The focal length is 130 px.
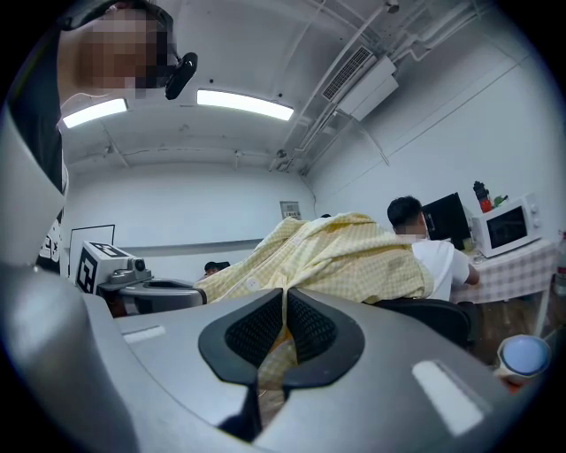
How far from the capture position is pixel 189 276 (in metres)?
1.794

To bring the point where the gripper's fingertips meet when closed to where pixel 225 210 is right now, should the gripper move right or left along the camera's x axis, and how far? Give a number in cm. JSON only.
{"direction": "left", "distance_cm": 106.8}

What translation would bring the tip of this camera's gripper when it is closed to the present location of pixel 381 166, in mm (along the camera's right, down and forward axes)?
(1510, -933, 1606)

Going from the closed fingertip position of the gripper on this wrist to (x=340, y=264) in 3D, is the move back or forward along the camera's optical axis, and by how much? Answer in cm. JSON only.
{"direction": "forward", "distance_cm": 2.1}

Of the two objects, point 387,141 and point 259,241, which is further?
point 259,241

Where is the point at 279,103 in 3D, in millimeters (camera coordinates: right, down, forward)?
(-57, -1539, 1381)

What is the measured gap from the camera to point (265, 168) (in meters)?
2.945

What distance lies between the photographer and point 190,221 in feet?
6.554

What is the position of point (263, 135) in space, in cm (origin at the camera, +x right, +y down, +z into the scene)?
(-41.5, -171.7, 232.5)

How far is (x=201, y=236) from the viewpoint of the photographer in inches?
79.17

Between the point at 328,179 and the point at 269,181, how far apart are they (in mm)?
1300

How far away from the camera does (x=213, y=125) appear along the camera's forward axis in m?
1.856

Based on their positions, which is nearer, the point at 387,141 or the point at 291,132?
the point at 387,141

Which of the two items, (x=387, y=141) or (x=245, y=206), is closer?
(x=387, y=141)

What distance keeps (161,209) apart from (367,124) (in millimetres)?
3813

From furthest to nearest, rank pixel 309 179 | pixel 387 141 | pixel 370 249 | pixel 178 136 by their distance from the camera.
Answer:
pixel 309 179 → pixel 178 136 → pixel 387 141 → pixel 370 249

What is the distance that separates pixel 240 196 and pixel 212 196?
532 millimetres

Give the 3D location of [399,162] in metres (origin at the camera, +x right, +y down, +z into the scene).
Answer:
(1.630, -0.870, 1.453)

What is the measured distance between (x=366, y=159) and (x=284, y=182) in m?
1.778

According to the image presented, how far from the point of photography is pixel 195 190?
7.082 ft

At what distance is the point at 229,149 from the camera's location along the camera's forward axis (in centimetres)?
221.8

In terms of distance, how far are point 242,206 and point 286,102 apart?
2.024 m

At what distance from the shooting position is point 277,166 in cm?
299.8

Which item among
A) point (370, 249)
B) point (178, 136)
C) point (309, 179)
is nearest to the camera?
point (370, 249)

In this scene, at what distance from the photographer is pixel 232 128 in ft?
6.651

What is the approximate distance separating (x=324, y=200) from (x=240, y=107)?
2.352m

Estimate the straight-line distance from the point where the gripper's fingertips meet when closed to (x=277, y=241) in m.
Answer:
0.067
